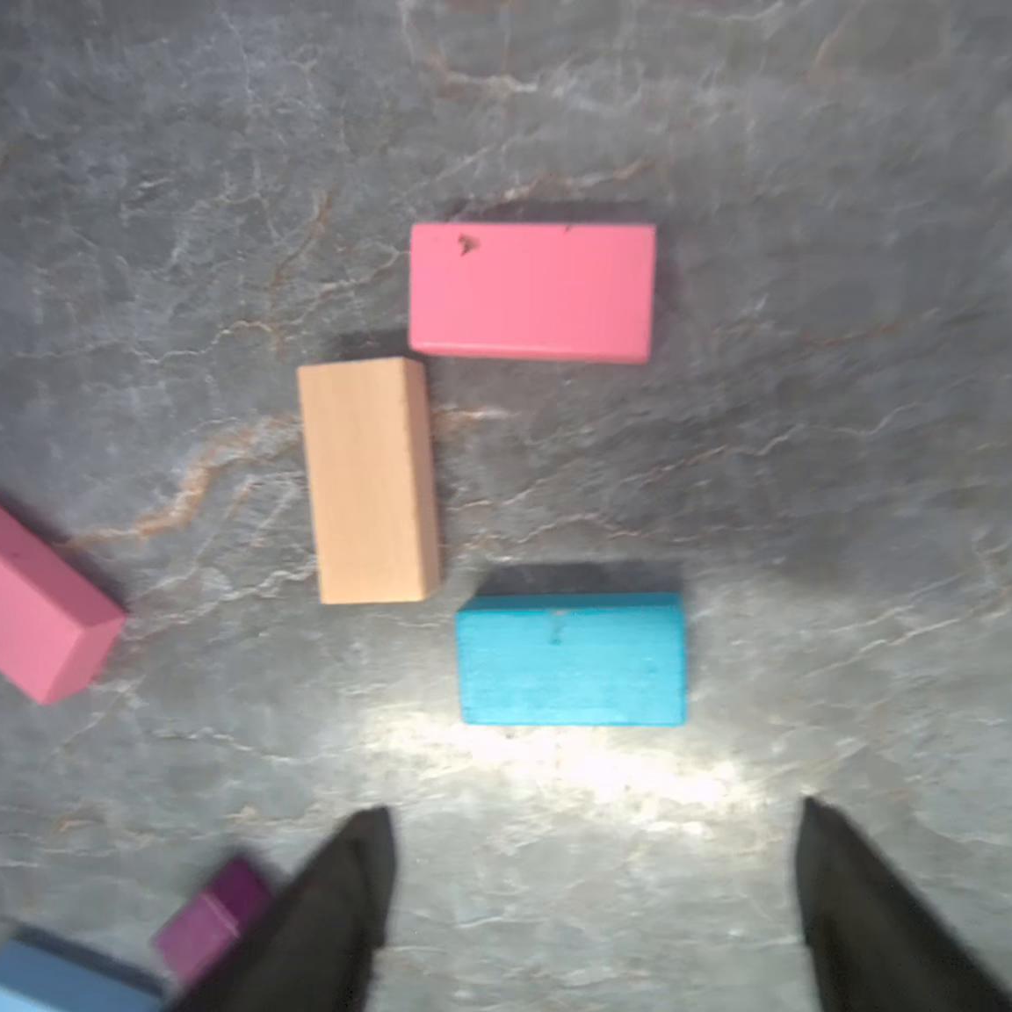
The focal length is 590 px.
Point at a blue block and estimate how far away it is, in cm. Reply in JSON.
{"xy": [559, 661], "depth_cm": 15.3}
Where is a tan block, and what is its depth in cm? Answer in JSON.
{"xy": [365, 401], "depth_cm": 15.3}
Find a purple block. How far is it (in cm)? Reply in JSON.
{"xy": [230, 902], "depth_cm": 17.8}
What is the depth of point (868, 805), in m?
0.161
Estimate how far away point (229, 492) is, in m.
0.175
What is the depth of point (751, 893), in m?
0.168
